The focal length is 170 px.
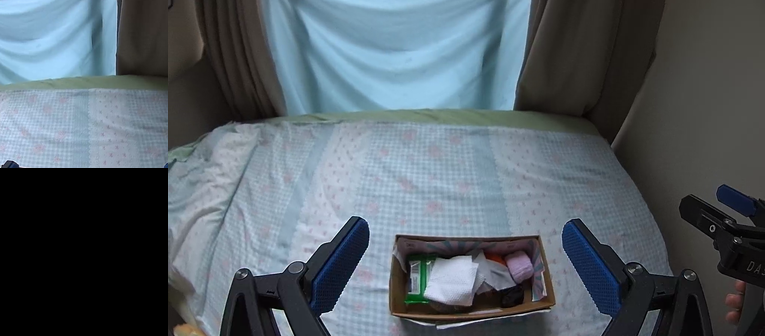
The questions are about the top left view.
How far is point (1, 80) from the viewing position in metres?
1.245

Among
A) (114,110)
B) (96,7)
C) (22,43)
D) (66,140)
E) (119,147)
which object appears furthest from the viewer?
(22,43)

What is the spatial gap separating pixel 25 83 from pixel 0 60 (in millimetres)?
366

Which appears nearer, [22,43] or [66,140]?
[66,140]

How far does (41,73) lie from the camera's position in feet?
3.925

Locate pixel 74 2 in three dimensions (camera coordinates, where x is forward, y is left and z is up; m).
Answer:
(0.916, 0.058, 0.479)

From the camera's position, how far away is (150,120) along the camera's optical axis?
0.663 metres

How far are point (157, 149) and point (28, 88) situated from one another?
2.357ft

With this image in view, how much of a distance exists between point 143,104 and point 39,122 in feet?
1.546

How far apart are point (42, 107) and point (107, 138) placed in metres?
0.341

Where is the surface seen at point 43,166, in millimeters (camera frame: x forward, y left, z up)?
(547, 149, -293)

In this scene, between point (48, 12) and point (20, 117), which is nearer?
point (20, 117)

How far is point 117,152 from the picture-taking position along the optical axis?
565 millimetres

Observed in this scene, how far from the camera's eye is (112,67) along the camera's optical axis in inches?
44.89

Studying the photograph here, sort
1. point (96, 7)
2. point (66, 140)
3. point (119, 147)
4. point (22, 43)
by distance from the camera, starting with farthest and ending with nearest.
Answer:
point (22, 43) > point (96, 7) > point (66, 140) > point (119, 147)

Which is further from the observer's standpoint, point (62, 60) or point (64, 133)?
point (62, 60)

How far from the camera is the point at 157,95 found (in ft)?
2.536

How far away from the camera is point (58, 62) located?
1.153m

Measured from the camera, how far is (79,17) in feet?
3.173

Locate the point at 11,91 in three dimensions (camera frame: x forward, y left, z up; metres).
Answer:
(0.913, 0.415, -0.030)

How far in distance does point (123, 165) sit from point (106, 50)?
0.751 metres

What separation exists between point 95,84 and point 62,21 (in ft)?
1.434

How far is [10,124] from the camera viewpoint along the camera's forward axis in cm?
72.3
